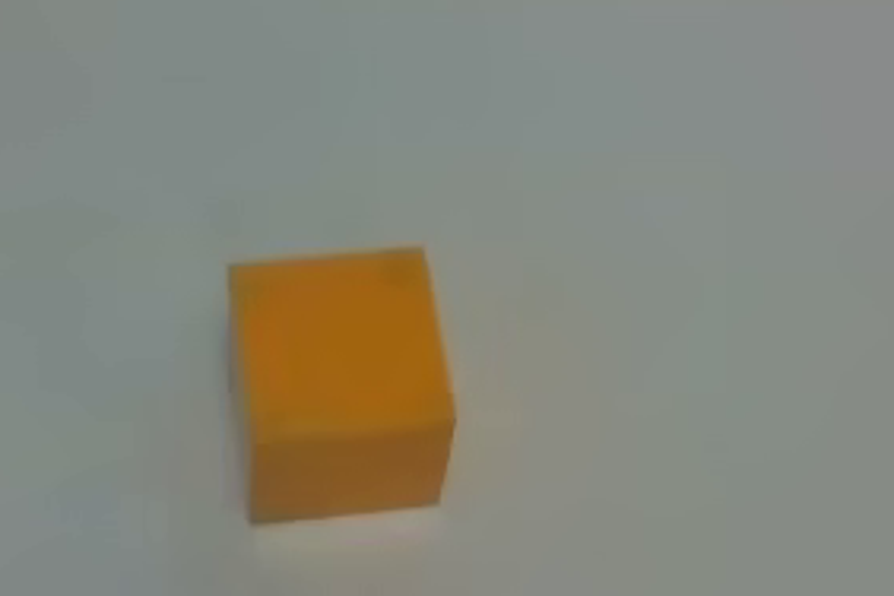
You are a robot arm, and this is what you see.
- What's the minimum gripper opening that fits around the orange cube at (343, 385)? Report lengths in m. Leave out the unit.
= 0.039
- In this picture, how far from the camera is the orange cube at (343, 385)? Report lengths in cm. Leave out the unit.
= 36.0
